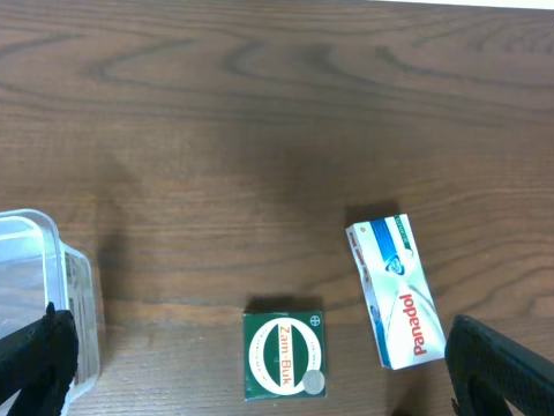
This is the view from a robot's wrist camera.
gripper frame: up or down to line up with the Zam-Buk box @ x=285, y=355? down
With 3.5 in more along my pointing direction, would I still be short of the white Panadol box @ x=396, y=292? yes
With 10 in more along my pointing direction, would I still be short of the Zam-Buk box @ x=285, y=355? no
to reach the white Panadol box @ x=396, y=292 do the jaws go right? yes
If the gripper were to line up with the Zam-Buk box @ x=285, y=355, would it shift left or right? right
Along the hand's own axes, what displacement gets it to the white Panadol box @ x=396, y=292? right: 4.3 in / down: 4.7 in / forward: 6.9 in
